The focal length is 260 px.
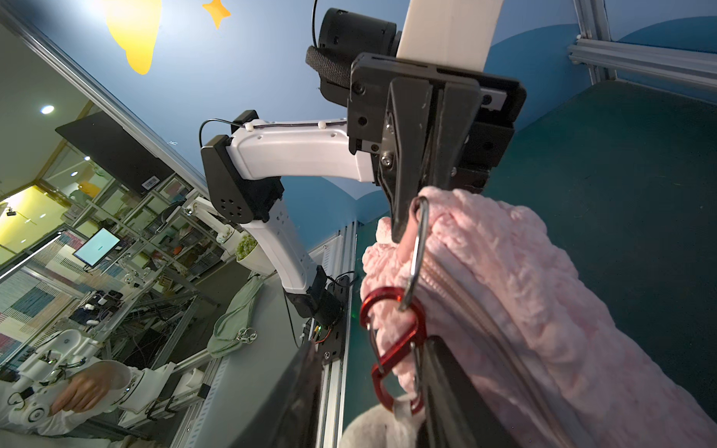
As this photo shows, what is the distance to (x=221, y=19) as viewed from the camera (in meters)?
0.577

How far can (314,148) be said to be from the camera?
0.301m

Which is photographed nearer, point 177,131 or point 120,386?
point 177,131

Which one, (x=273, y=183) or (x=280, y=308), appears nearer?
(x=273, y=183)

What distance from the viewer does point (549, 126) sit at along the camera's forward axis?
0.602 meters

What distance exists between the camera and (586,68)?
1.905 feet

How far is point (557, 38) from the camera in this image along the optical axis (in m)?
0.551

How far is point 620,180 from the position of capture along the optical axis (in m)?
0.419

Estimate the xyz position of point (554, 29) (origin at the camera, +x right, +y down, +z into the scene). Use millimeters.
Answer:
(429, -396, 542)

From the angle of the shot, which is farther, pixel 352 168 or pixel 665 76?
pixel 665 76

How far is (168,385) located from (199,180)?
2.392ft

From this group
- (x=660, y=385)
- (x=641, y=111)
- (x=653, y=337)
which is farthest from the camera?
(x=641, y=111)

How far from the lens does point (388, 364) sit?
0.321ft

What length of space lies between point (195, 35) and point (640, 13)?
3.002 ft

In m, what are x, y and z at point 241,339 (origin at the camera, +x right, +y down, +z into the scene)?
(-0.368, 0.335, 0.835)

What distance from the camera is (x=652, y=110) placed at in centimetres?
45.8

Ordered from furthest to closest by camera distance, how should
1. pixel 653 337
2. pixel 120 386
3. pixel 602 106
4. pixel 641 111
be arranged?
pixel 120 386 → pixel 602 106 → pixel 641 111 → pixel 653 337

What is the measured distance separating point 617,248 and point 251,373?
83.0 cm

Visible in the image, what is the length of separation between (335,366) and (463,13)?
57.7cm

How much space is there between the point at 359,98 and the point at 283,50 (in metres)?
0.569

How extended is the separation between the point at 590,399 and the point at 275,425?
9.7 centimetres

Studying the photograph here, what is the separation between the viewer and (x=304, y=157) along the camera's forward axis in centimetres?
31.1

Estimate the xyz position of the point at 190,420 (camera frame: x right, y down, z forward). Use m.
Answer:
(-0.476, 0.518, 0.766)
